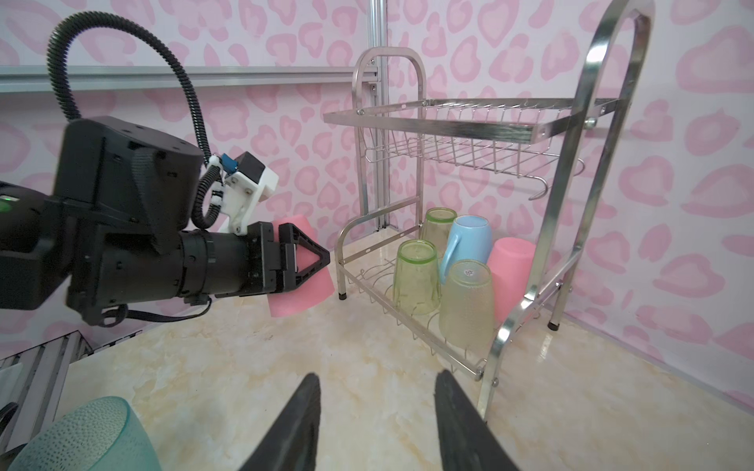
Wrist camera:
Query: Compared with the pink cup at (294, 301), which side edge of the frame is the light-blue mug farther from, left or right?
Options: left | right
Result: left
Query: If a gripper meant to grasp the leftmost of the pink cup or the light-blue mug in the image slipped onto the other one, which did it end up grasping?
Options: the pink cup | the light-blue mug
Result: the light-blue mug
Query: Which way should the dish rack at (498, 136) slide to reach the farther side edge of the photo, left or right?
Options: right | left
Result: left
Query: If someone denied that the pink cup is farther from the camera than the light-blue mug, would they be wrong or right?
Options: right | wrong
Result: right
